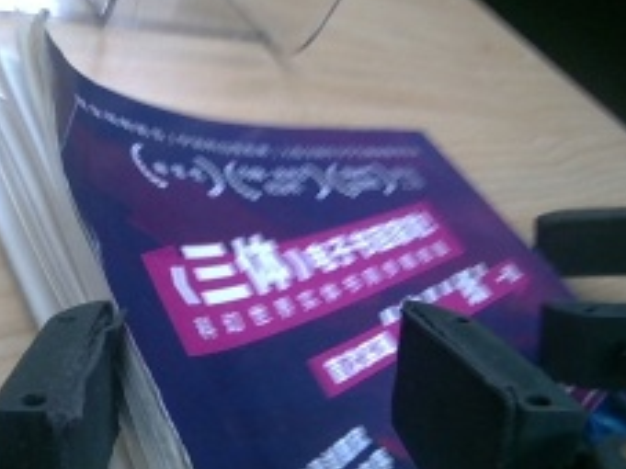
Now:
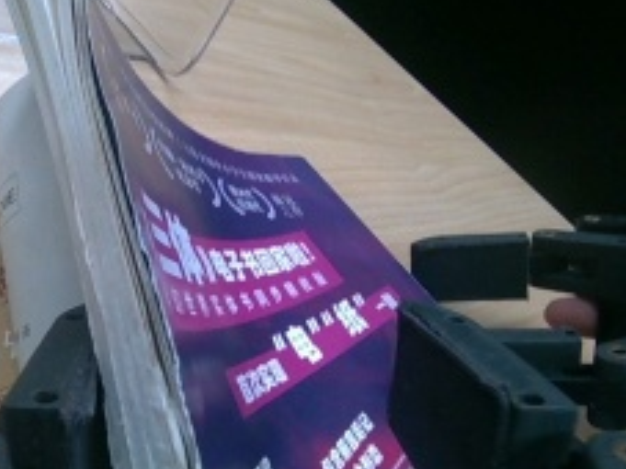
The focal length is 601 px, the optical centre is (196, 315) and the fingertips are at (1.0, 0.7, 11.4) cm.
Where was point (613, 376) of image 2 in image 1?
out of view
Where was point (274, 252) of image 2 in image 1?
[389, 227]
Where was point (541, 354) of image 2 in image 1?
out of view
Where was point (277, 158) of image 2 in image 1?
[395, 133]
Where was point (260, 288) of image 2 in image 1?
[371, 266]
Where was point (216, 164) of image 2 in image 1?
[328, 151]
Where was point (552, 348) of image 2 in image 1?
out of view
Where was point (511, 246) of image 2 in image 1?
out of view
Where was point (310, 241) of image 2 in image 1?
[432, 210]
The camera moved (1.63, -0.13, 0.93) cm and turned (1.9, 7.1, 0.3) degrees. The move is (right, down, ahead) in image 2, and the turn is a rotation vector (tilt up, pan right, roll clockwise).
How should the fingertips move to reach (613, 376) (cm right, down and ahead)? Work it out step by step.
Same point in image 1: out of view, so can't triangulate
Depth by eye ≈ 14.2 cm
Right of the camera ≈ 10.0 cm
Down from the camera ≈ 1.5 cm
Offset = (right, down, depth) − fingertips = (10.0, 1.5, 14.2) − (1.0, 0.7, 11.4) = (9.0, 0.8, 2.8) cm
If I closed now, would that point be between the fingertips? no
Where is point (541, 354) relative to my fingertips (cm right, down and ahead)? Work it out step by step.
Same point in image 1: out of view, so can't triangulate
Depth by eye ≈ 15.6 cm
Right of the camera = (x − centre x) × depth / focal length = (541 − 196) × 15.6 / 601 = 9.0 cm
Down from the camera = (y − centre y) × depth / focal length = (354 − 315) × 15.6 / 601 = 1.0 cm
Offset = (right, down, depth) − fingertips = (9.0, 1.0, 15.6) − (1.0, 0.7, 11.4) = (8.0, 0.3, 4.2) cm
If I closed now, would that point be between the fingertips? no
